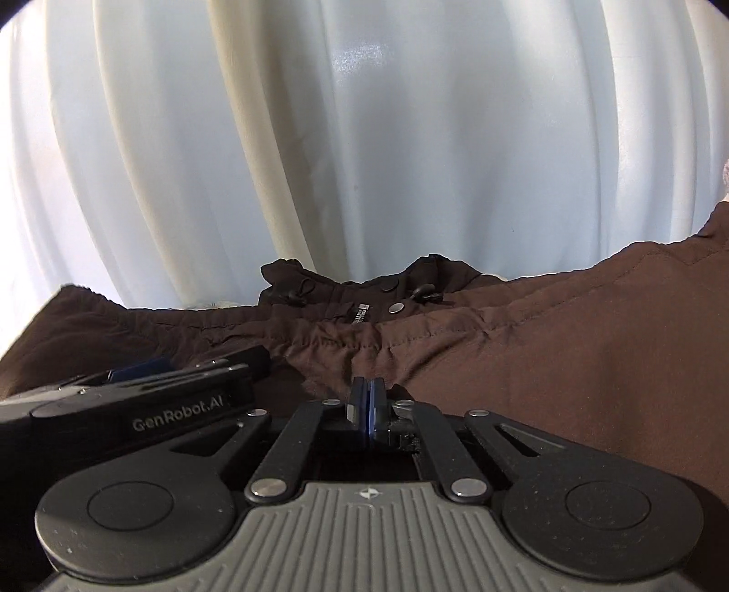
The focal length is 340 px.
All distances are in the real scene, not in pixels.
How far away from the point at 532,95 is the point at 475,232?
0.610ft

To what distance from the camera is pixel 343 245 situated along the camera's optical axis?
17.14 inches

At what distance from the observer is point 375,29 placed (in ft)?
0.890

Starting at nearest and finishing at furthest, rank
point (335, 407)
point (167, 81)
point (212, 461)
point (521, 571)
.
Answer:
point (521, 571), point (212, 461), point (335, 407), point (167, 81)

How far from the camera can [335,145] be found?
361mm

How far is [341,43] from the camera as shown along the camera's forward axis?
282 millimetres

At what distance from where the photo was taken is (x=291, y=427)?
8.0cm

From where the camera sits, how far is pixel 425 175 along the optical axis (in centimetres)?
37.1

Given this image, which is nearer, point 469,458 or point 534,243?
point 469,458

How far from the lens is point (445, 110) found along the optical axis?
327 millimetres

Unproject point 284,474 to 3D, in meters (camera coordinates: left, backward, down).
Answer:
(0.017, -0.059, 0.032)

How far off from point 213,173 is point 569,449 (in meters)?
0.432

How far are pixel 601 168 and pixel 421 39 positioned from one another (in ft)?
0.848

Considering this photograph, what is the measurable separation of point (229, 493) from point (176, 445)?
2.5 centimetres

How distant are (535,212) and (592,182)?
0.288 ft

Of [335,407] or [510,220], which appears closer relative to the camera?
[335,407]

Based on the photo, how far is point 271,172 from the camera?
0.356 meters

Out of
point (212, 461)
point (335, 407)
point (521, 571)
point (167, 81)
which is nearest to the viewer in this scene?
point (521, 571)

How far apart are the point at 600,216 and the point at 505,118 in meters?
0.172

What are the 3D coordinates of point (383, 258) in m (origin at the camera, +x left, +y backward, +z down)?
(-0.017, -0.434, -0.063)

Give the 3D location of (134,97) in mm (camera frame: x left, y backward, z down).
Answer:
(316, -309, -282)

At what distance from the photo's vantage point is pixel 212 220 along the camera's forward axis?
395mm

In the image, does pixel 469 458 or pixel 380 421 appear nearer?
pixel 469 458
